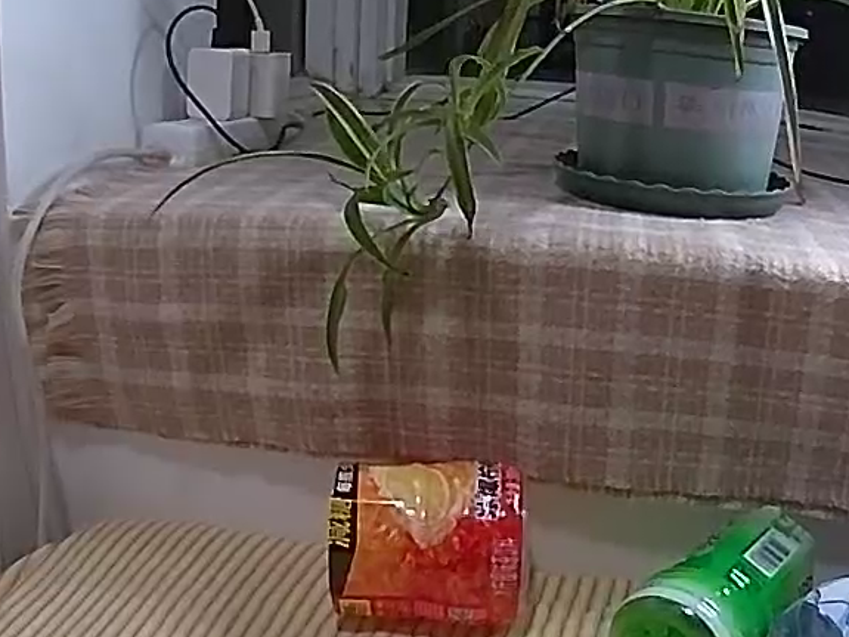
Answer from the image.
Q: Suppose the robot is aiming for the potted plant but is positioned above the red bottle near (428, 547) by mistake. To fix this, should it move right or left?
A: right
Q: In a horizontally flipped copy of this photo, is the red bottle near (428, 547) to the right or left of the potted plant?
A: right
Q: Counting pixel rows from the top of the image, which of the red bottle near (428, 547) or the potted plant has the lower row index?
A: the potted plant
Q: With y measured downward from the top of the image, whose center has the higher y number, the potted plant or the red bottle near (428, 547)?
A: the red bottle
